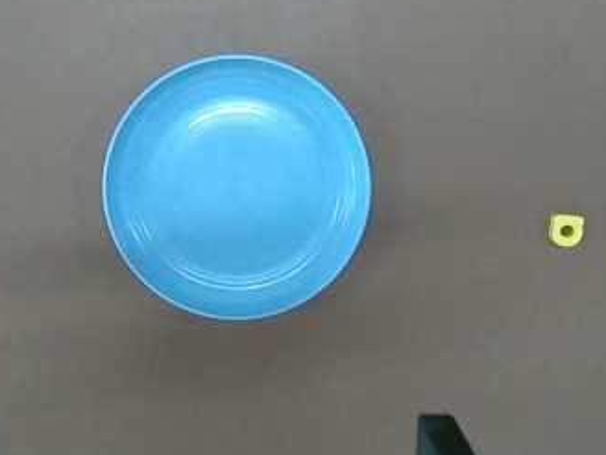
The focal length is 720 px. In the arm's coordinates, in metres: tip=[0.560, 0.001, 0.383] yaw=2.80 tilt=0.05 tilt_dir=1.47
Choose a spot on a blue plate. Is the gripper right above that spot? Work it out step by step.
Blue plate: at (237, 171)
Where the gripper would land: (234, 174)
Gap right in the image ≈ 0.001 m
Gap up in the image ≈ 0.003 m
Image right, in the arm's axes = (cos(yaw), sin(yaw)) = (cos(2.80), sin(2.80)) = (-0.942, 0.335)
Image up, in the arm's axes = (-sin(yaw), cos(yaw)) = (-0.335, -0.942)
Move = gap right × image right + gap up × image up = 0.001 × (-0.942, 0.335) + 0.003 × (-0.335, -0.942) = (-0.002, -0.002) m
Target = tip + move = (0.560, 0.001) + (-0.002, -0.002) = (0.558, -0.001) m
Distance to move = √((-0.002)² + (-0.002)²) = 0.003 m
Lined up (within 0.02 m)? 0.003 < 0.02, so yes
